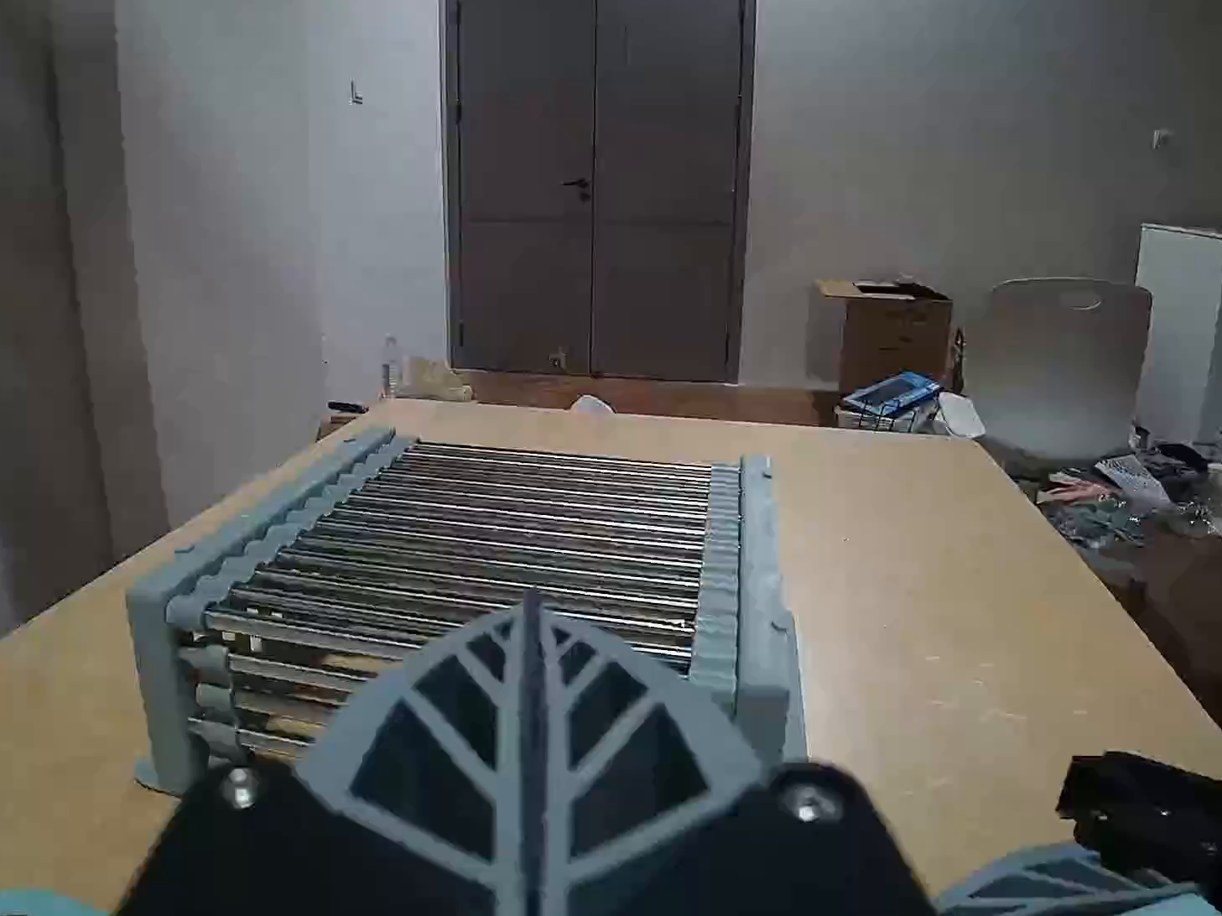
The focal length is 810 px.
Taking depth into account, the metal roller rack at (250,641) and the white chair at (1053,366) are 191.1 centimeters apart.
